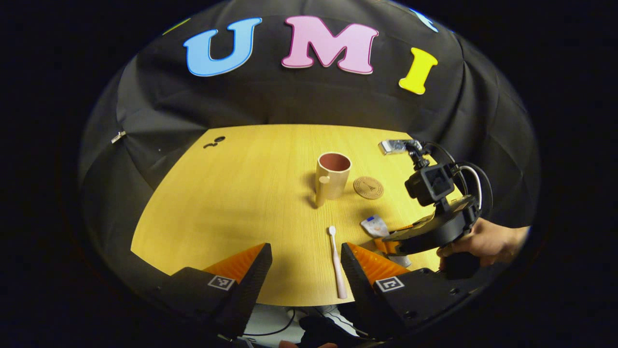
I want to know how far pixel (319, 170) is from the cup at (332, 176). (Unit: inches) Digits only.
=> 1.2
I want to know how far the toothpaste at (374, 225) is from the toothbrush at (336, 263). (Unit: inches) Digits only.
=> 5.0
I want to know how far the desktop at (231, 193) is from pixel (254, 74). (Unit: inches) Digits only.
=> 20.3
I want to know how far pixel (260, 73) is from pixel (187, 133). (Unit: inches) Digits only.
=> 20.4
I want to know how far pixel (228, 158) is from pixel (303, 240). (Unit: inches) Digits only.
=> 15.3
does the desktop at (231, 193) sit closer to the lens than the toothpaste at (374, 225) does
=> Nope
